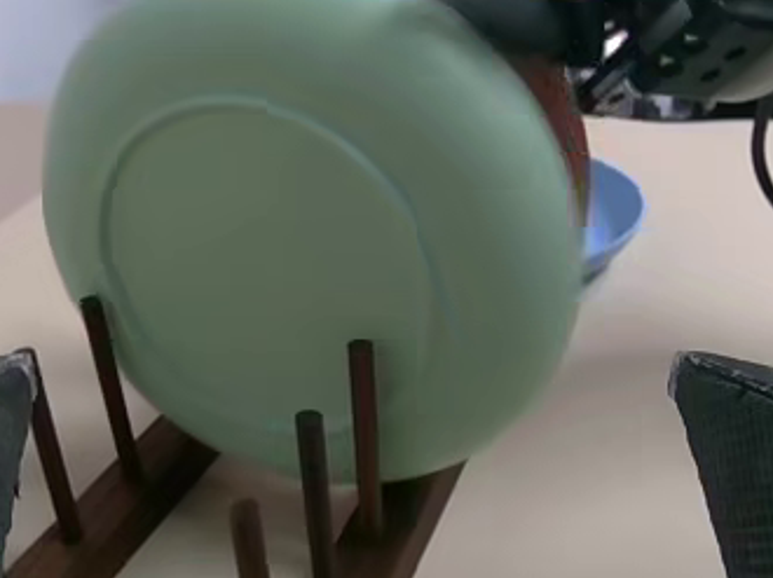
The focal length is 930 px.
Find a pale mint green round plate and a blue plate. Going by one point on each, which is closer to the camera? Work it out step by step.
Pale mint green round plate: pixel (296, 167), depth ~ 26.4 cm
Blue plate: pixel (619, 207), depth ~ 50.2 cm
Comparison: 26.4 < 50.2
Closer: pale mint green round plate
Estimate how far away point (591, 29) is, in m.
0.266
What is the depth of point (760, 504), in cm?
8.5
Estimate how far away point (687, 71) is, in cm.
27.9
